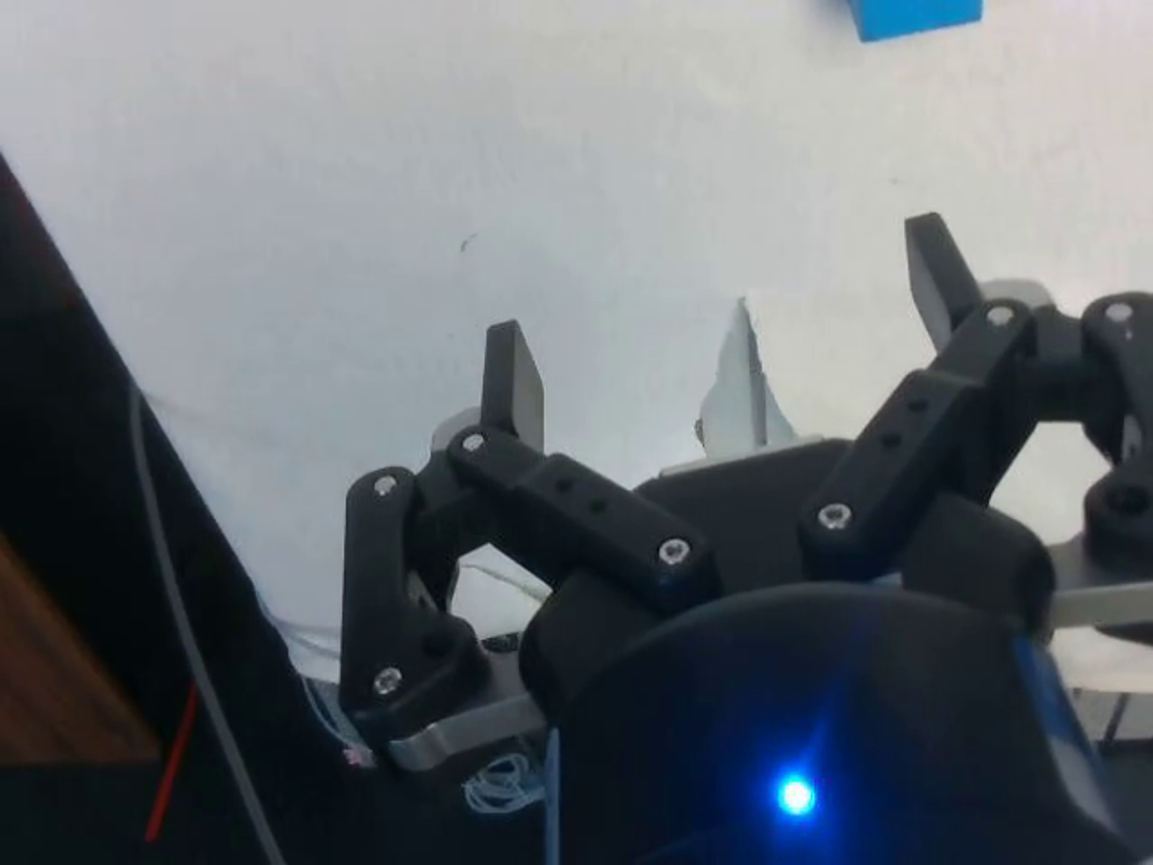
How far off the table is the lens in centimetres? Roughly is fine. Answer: about 50 cm
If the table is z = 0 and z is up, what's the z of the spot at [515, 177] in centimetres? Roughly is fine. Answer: about 0 cm
